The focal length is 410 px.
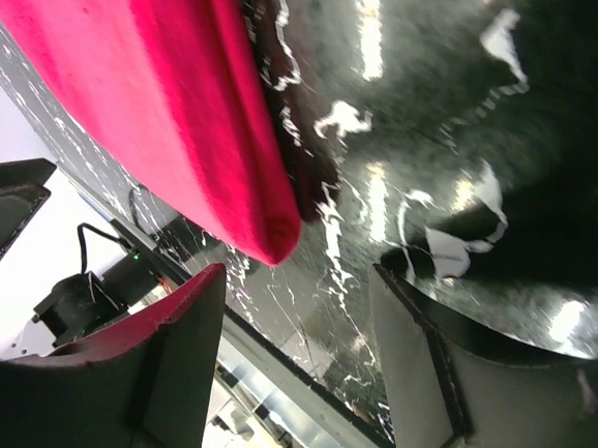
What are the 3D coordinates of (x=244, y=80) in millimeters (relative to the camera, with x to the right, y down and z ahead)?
(-16, -43, 120)

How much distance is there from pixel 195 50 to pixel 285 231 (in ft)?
0.238

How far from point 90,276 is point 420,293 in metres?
0.547

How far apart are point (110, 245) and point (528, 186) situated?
2.237 ft

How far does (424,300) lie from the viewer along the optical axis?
10.5cm

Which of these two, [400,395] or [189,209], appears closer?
[400,395]

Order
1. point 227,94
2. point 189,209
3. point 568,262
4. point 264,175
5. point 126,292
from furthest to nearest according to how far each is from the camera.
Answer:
point 126,292, point 189,209, point 264,175, point 227,94, point 568,262

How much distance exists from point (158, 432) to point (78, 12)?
0.451 feet

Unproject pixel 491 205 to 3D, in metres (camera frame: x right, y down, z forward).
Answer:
(0.045, -0.004, 0.094)

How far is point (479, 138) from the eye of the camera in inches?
3.34

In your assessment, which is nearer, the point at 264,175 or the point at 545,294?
the point at 545,294

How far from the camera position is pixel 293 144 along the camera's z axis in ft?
0.450

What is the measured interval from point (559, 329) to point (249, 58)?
113 millimetres

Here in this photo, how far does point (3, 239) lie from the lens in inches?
11.01

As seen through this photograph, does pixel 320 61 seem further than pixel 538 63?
Yes

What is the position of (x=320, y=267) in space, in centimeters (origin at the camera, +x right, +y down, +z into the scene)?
(1.0, 2.0, 18.9)

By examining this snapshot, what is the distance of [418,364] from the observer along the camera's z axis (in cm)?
8.7

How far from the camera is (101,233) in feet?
2.064

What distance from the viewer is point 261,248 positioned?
15.4cm

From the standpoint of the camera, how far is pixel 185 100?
0.118 meters

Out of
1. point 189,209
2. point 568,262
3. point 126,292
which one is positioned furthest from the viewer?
point 126,292

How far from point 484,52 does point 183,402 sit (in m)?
0.098

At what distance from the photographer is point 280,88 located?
0.122 meters
